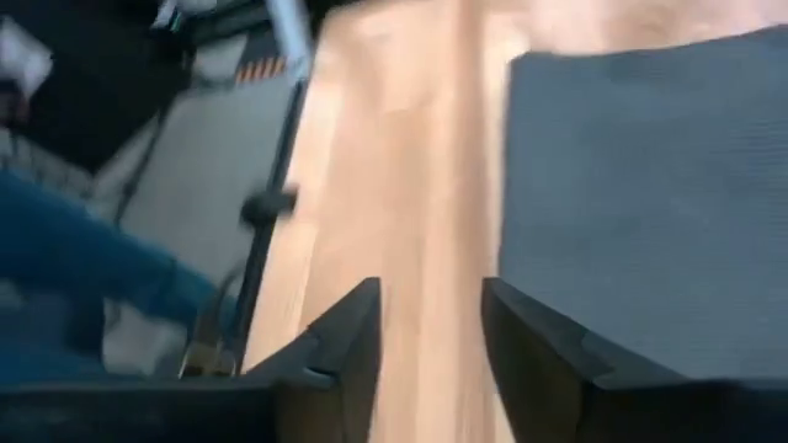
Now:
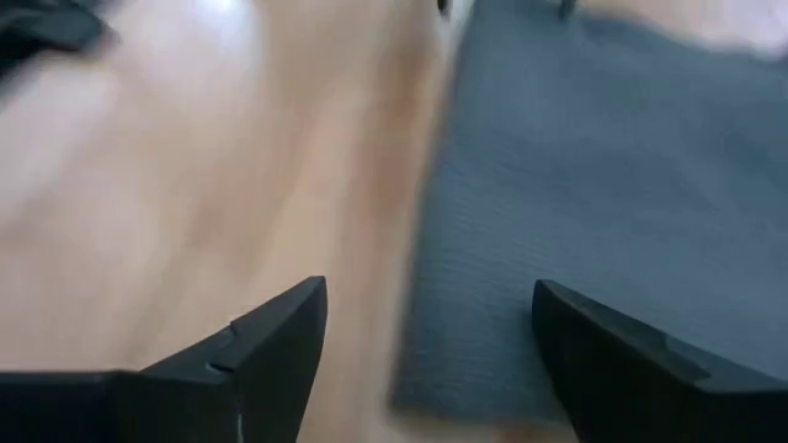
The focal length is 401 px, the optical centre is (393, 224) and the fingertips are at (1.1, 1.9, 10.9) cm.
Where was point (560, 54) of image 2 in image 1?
[586, 105]
